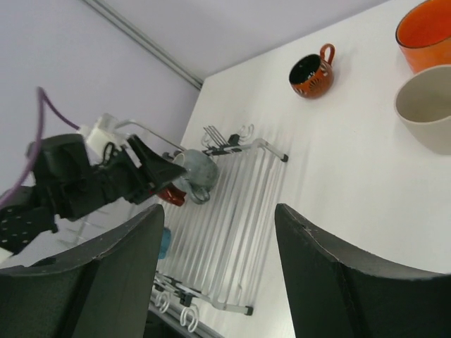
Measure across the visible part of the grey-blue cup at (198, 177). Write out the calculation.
True span ≈ 10.5 cm
Opposite edges: (175, 158), (212, 188)
Span in the image = √((212 - 175)² + (188 - 158)²) = 48 px
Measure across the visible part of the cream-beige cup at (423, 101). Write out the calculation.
True span ≈ 8.9 cm
Opposite edges: (423, 71), (423, 144)
Span in the image = 144 - 71 = 73 px
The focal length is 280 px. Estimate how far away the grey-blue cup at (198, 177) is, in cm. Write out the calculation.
Distance = focal length × true span / span in the image = 280 × 10.5 / 48 = 61.2 cm
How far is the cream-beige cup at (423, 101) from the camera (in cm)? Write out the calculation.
Distance = focal length × true span / span in the image = 280 × 8.9 / 73 = 34.1 cm
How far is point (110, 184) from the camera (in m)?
0.409
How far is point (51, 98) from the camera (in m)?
0.729
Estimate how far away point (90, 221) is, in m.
0.790
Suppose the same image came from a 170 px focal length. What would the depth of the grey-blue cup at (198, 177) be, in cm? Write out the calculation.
Distance = focal length × true span / span in the image = 170 × 10.5 / 48 = 37.2 cm
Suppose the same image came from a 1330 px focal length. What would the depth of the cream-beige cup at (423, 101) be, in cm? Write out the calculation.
Distance = focal length × true span / span in the image = 1330 × 8.9 / 73 = 162.2 cm
